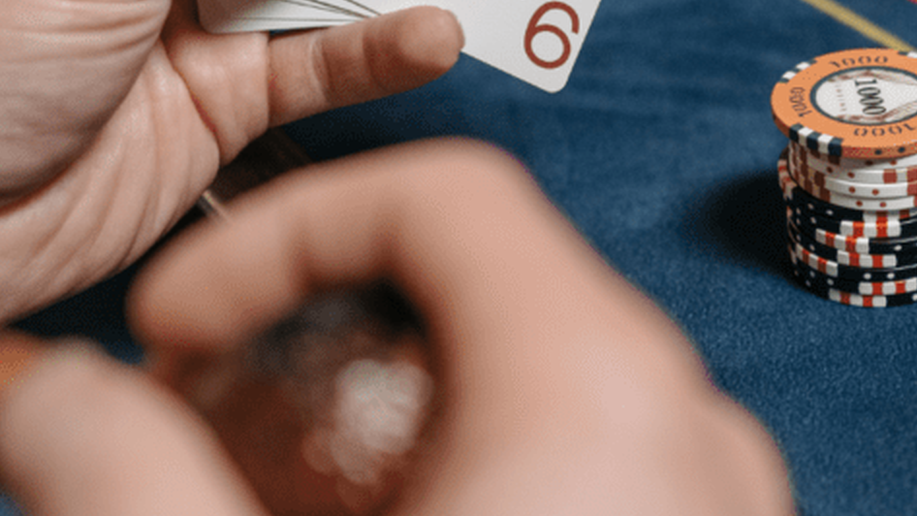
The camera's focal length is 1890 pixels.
From this vantage point, how far off is the stack of casino chips @ column 875, row 175? (in cm) Leave out the unit.
36.7
Estimate the camera's range to the red striped chip @ column 871, row 103. (in cm) Leave out the unit.
38.2
